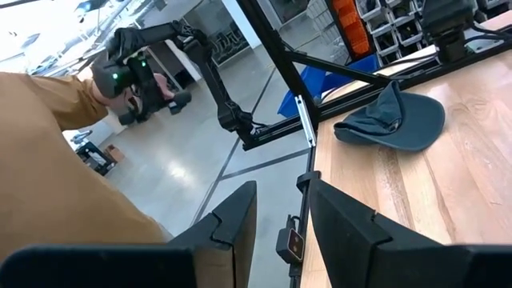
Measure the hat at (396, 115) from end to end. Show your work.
Actual span ≈ 20.5 cm
Endpoints: (356, 110), (444, 121)
Span in the image = sqrt((444 - 356)^2 + (121 - 110)^2) = 89 px
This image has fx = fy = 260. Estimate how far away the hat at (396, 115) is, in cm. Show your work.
Depth = focal length * actual span / span in the image = 260 * 20.5 / 89 = 59.9 cm
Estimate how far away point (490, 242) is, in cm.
31.9
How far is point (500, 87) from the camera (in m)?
0.488
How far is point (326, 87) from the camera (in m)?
2.613
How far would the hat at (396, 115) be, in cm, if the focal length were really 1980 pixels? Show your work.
Depth = focal length * actual span / span in the image = 1980 * 20.5 / 89 = 456.1 cm
